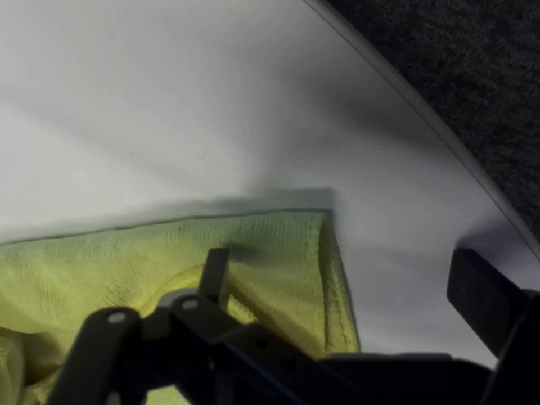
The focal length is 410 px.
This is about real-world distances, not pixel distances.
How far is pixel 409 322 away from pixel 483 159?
0.746 meters

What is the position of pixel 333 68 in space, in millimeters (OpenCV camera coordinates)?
(21, -44, 137)

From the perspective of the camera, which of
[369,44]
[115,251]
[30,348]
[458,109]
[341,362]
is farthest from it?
[458,109]

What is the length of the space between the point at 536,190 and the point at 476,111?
21.1 centimetres

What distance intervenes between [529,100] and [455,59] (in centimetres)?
15.2

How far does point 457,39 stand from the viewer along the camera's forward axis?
0.730 metres

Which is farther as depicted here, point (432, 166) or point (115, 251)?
point (115, 251)

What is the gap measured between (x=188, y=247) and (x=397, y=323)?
0.097 meters

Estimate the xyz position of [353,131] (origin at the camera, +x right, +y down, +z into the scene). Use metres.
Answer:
(0.029, -0.025, 0.146)

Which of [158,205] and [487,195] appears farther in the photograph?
[158,205]

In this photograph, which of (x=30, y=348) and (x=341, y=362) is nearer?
(x=341, y=362)

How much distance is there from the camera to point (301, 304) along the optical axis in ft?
0.572

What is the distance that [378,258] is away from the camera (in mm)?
169

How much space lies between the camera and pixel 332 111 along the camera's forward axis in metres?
0.144

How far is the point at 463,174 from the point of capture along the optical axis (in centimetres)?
14.5

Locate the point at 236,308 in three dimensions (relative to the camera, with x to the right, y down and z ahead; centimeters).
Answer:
(-1.4, 4.5, 17.4)

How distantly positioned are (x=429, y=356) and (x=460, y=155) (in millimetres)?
74

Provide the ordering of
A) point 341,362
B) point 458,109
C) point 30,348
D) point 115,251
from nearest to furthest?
point 341,362
point 115,251
point 30,348
point 458,109

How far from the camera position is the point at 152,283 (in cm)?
18.0

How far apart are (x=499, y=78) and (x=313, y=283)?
0.744 m

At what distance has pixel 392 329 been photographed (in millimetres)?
185

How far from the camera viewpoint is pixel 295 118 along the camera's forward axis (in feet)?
0.485

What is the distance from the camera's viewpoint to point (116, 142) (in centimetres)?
16.8
